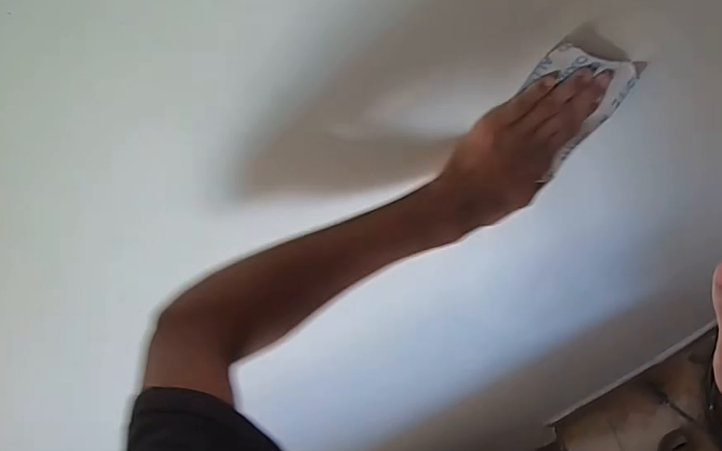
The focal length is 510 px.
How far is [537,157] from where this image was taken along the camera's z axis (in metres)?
0.42

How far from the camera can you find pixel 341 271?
0.39m

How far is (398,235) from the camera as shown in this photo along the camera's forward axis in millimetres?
410

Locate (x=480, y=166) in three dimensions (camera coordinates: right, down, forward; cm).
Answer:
(9.8, -5.0, 41.1)

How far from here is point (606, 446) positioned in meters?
1.25

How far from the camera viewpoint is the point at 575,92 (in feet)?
1.29

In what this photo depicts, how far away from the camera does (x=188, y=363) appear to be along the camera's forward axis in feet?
1.03

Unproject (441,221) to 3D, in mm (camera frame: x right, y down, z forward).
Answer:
(67, -3, 420)

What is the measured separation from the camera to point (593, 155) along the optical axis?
44.9 cm

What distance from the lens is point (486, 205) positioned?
1.406ft

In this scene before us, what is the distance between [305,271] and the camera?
14.65 inches
